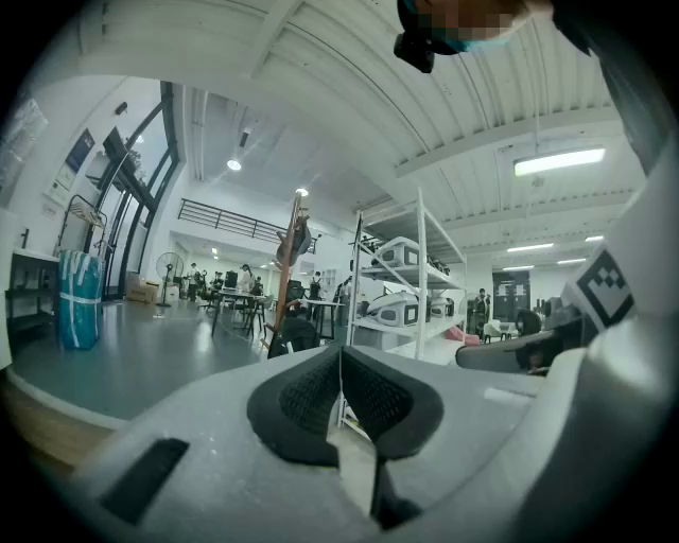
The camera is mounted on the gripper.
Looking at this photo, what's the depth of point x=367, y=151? 1.596 m
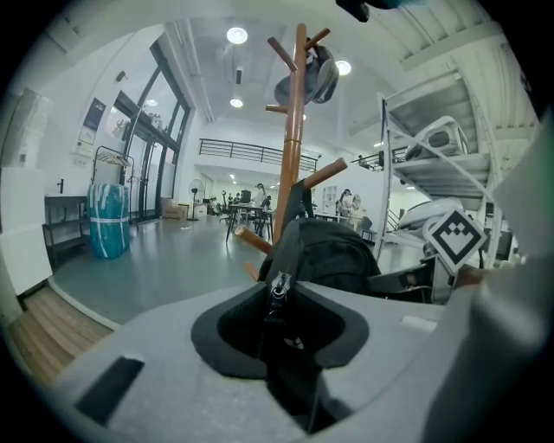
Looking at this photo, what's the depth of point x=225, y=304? 0.068 m
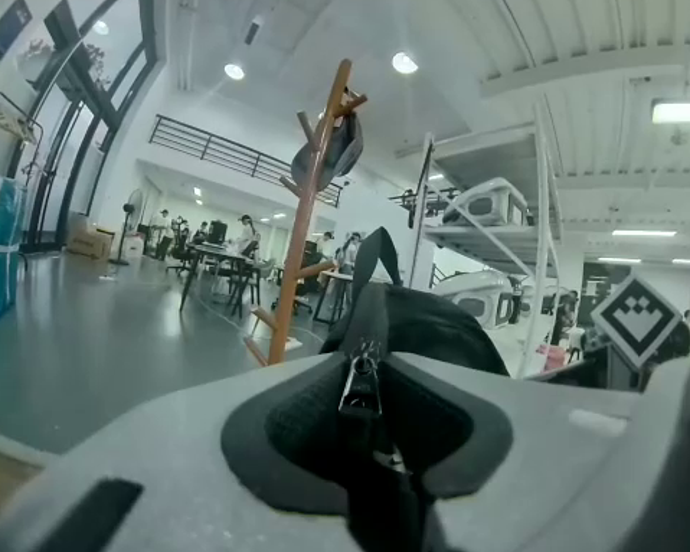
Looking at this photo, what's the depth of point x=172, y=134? 3.832 m
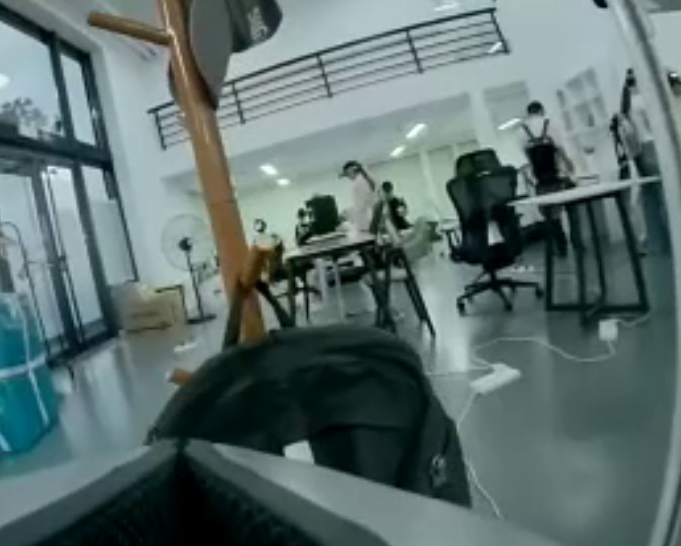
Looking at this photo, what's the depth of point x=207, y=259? 5.375 m
